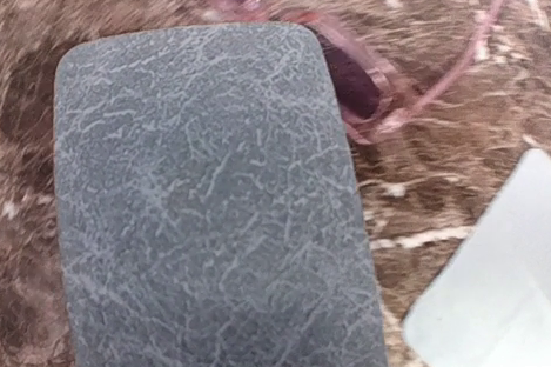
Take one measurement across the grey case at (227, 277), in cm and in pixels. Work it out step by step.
Actual span ≈ 6.4 cm
Opposite edges: (67, 296), (372, 260)
Apparent span = √((372 - 67)² + (296 - 260)²) = 307 px
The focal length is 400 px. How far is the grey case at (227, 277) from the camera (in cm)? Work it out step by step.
Distance = focal length · actual span / apparent span = 400 · 6.4 / 307 = 8.3 cm
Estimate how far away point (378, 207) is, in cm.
17.6
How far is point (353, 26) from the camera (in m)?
0.180
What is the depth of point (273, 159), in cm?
8.4
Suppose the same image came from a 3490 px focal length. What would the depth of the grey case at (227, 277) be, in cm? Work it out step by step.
Distance = focal length · actual span / apparent span = 3490 · 6.4 / 307 = 72.8 cm
